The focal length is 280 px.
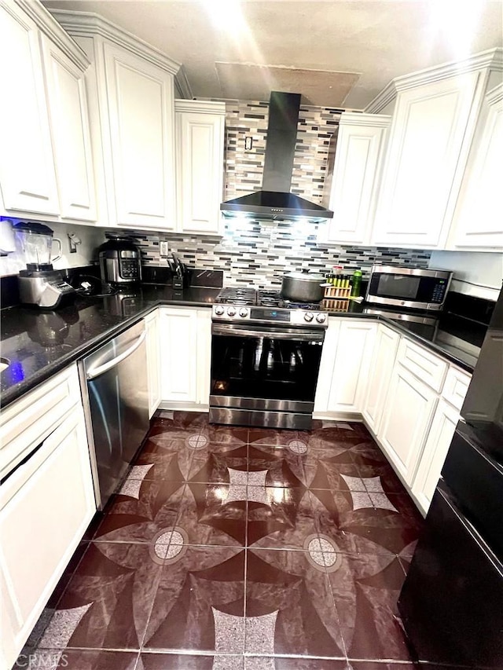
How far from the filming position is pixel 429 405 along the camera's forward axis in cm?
147

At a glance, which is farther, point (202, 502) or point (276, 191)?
point (276, 191)

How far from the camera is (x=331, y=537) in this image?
141 cm

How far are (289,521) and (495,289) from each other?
1.89m

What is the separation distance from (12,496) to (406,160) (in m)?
2.65

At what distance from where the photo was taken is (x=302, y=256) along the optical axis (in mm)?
2545

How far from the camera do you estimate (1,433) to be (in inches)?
29.8

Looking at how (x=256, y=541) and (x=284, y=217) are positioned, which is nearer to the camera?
(x=256, y=541)

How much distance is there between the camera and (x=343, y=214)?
221 cm

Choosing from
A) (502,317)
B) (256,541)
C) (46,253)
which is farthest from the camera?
(46,253)

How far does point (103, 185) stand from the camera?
1.84 m

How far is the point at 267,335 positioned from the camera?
201 centimetres

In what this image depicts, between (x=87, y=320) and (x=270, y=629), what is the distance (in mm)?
1514

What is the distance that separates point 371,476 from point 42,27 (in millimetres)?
2873

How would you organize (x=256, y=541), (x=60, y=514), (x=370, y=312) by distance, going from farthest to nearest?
(x=370, y=312) → (x=256, y=541) → (x=60, y=514)

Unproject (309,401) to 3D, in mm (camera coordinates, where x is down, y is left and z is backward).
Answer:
(512, -443, -2176)

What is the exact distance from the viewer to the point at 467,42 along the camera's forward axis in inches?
59.1

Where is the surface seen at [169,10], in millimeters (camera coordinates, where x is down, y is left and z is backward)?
(-1583, 401, -1385)

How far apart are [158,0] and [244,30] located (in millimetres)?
434

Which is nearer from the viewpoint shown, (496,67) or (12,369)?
(12,369)

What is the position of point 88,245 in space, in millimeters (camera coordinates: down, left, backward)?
(-701, 1276, -2221)

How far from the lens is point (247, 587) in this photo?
1184 mm

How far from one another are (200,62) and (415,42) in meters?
1.24
